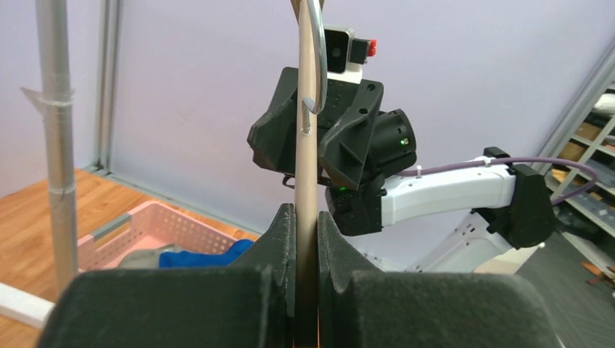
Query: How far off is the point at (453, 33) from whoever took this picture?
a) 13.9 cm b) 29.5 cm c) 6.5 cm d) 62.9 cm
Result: d
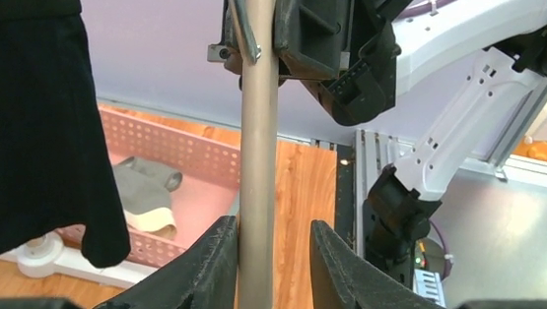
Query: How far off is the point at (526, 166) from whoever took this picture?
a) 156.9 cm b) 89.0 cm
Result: b
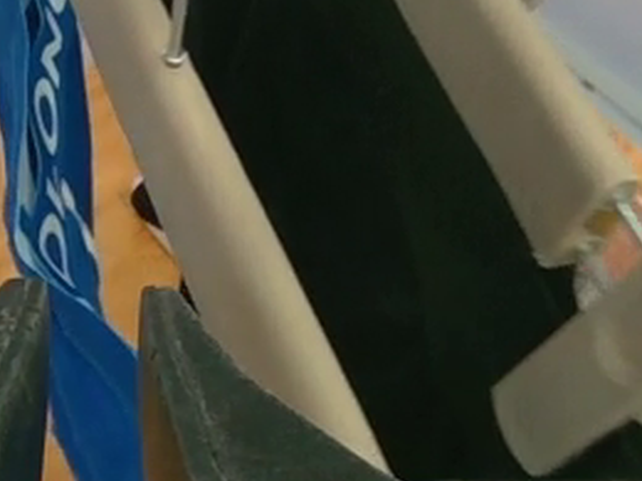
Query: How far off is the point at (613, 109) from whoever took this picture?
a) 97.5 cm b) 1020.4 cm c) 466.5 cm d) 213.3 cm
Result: a
